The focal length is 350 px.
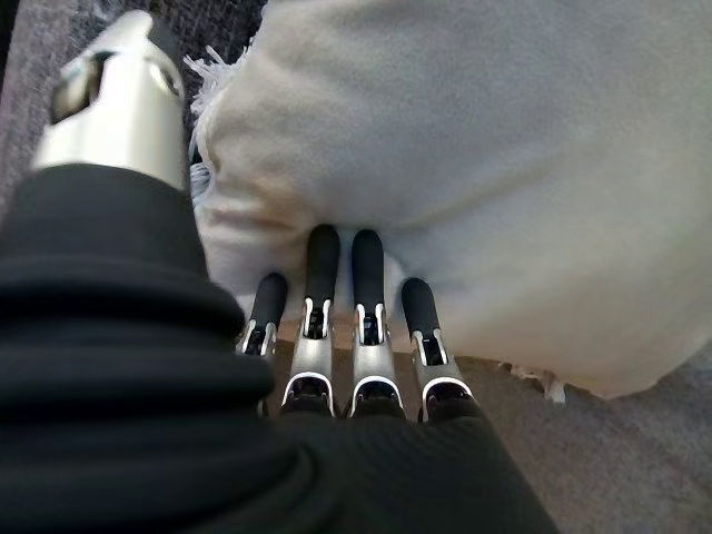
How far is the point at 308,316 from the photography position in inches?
4.49

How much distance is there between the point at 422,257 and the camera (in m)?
0.133

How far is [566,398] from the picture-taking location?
0.954 ft

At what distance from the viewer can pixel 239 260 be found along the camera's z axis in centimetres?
13.0

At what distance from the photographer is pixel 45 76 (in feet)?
0.431

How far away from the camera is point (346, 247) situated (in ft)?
0.416

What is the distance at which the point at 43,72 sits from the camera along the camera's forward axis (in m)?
0.131

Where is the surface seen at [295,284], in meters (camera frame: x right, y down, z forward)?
(-0.014, 0.014, 0.135)

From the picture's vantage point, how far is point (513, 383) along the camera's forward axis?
1.044 ft

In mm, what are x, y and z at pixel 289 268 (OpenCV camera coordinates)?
(-16, 8, 132)

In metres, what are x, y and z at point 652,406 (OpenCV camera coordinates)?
(0.233, 0.114, 0.258)

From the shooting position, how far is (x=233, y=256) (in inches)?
5.10
